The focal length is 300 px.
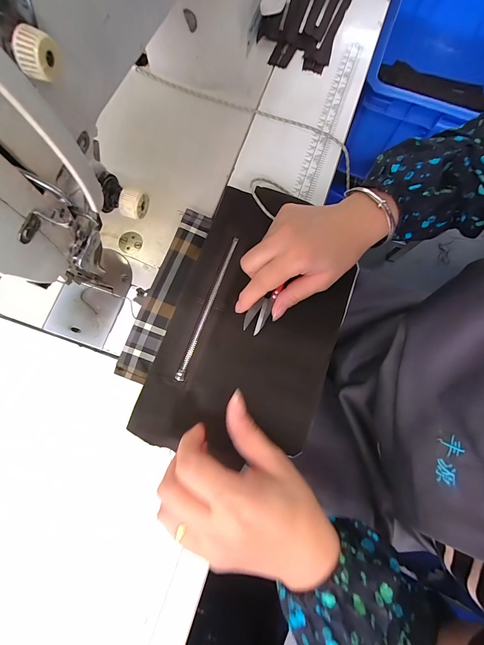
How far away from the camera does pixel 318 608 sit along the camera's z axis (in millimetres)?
210

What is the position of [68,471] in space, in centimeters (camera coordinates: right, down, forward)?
(-24.7, 21.2, 42.6)

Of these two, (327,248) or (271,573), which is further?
(327,248)

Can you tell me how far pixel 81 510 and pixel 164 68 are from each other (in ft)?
1.875

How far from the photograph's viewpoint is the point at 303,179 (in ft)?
1.123

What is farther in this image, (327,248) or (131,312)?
(131,312)

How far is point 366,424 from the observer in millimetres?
397

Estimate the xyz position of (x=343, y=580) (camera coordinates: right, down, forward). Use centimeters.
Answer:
(7.2, 18.2, 21.2)

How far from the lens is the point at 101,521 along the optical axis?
0.419 m

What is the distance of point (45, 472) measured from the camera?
0.409m

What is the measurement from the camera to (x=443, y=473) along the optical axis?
0.244 metres

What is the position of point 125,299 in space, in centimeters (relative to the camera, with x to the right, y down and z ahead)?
(-12.1, -2.4, 30.9)

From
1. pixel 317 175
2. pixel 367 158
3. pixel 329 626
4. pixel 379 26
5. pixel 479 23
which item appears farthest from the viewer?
pixel 479 23

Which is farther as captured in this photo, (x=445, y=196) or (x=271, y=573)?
(x=445, y=196)

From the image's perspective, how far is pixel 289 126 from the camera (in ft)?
1.158

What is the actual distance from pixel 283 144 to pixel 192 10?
14.5cm

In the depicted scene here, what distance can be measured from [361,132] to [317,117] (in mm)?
233

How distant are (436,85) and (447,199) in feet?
2.120

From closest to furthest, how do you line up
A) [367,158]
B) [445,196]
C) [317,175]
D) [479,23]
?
1. [445,196]
2. [317,175]
3. [367,158]
4. [479,23]

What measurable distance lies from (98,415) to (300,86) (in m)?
0.542

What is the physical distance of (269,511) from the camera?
0.644ft

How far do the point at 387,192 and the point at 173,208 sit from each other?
215 mm

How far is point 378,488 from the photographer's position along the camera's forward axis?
14.80 inches
